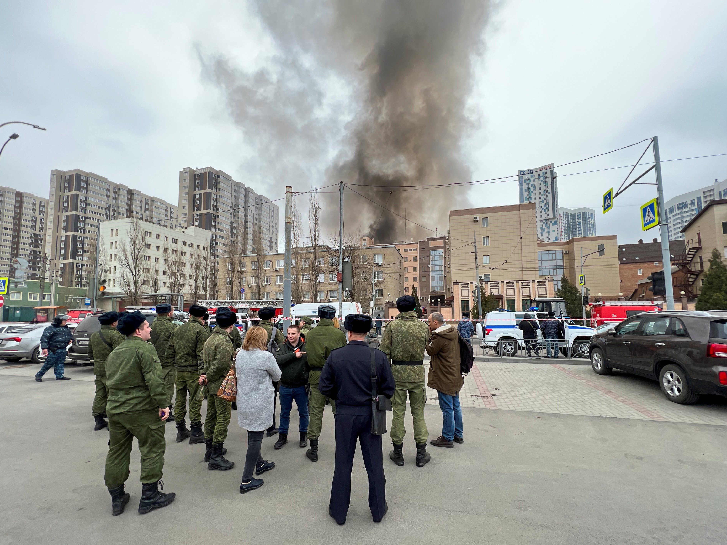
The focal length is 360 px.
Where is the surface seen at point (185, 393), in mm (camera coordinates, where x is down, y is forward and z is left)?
(1864, 5561, 2740)

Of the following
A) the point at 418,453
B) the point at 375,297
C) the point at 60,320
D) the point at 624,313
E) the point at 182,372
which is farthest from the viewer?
the point at 375,297

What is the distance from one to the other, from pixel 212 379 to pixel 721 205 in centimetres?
5309

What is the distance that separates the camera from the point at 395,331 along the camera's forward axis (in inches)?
192

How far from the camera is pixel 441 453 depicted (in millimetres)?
4901

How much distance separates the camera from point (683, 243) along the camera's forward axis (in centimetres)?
7157

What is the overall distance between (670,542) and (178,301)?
130 feet

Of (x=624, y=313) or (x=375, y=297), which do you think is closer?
(x=624, y=313)

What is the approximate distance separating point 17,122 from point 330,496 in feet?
74.3

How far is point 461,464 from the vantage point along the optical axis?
4.52 meters

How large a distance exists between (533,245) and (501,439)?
5124cm

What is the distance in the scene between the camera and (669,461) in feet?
15.2

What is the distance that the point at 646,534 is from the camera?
308 cm

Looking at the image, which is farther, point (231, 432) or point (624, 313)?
point (624, 313)

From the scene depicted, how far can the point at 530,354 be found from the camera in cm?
1465

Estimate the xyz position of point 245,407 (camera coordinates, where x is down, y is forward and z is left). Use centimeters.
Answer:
(148, 394, 129)

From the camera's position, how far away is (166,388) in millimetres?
3492

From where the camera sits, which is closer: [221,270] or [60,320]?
[60,320]

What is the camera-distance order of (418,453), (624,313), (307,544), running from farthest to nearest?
1. (624,313)
2. (418,453)
3. (307,544)

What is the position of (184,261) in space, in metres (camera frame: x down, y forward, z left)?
(-2.00, 66.34, 32.89)

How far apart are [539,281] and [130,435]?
54584mm

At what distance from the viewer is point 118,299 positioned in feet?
146

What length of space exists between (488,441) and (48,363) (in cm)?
1106
